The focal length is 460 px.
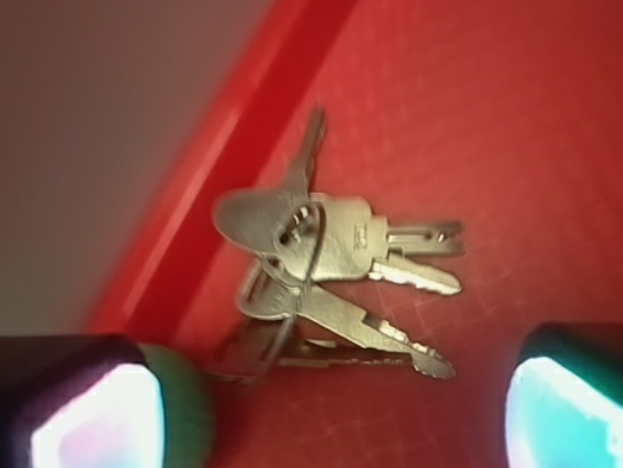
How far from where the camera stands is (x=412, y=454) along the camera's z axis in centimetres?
12.2

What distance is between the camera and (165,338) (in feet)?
0.466

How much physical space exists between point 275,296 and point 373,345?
30mm

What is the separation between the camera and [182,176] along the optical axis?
13.6cm

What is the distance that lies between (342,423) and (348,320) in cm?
2.8

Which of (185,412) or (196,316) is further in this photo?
(196,316)

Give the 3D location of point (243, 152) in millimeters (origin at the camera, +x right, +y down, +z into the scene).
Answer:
(-21, -25, 140)

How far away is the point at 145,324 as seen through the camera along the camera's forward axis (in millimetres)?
136

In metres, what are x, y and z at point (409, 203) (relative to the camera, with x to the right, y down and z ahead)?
(0.029, -0.009, 0.133)

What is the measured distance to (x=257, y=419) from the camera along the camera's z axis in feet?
0.438

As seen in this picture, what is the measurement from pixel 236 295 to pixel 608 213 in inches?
4.24

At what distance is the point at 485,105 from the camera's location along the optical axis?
0.133m

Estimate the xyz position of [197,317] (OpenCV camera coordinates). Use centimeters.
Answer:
(-3.5, 2.6, 14.4)

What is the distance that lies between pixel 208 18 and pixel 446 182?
82 millimetres

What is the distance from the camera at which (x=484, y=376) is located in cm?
12.1

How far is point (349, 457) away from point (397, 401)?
0.020 metres

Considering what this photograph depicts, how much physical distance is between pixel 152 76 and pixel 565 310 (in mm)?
125

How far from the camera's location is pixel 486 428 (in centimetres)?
11.8

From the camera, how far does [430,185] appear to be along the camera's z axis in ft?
0.436
